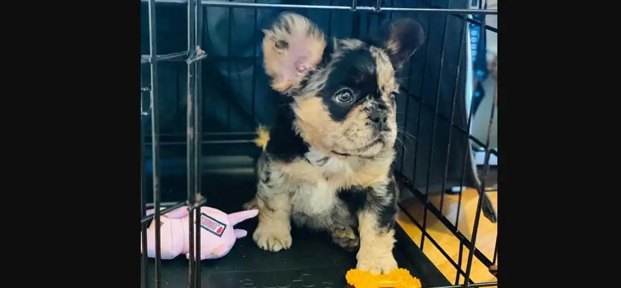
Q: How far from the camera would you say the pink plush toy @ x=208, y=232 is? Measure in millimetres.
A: 1110 millimetres
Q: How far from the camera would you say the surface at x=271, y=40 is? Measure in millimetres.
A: 1060 millimetres
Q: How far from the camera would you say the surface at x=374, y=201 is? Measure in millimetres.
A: 1127 millimetres
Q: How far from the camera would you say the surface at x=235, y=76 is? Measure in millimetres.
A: 1345 millimetres
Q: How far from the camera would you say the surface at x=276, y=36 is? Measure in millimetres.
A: 1054 millimetres
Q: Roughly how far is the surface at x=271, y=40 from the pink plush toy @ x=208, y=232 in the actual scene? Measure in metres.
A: 0.234 metres
